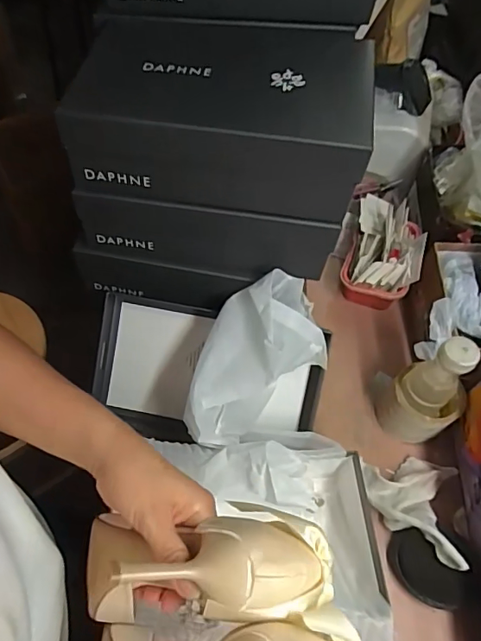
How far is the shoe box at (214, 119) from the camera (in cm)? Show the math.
Opposite edges: (56, 111), (373, 131)
Actual size ≈ 34.7 cm
Apparent size = √((373 - 56)² + (131 - 111)²) = 318 px
Focal length ≈ 490 px
Distance = focal length × actual size / apparent size = 490 × 34.7 / 318 = 53.5 cm
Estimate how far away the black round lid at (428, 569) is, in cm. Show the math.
Opposite edges: (388, 541), (466, 599)
Actual size ≈ 11.4 cm
Apparent size = √((466 - 388)² + (599 - 541)²) = 97 px
Distance = focal length × actual size / apparent size = 490 × 11.4 / 97 = 57.6 cm
